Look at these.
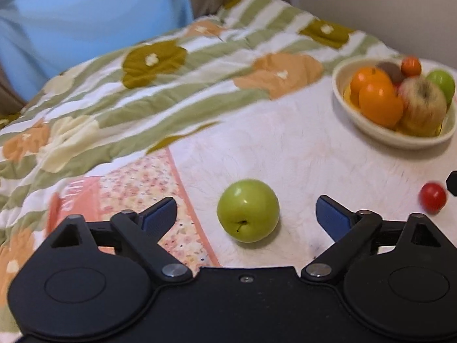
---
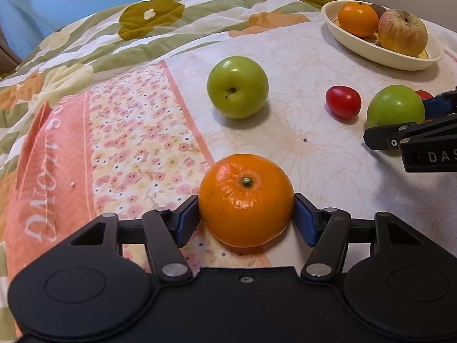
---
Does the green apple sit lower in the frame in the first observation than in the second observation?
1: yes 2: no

1

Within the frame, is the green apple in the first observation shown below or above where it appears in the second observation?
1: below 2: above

1

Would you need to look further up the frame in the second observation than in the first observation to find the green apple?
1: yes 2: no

1

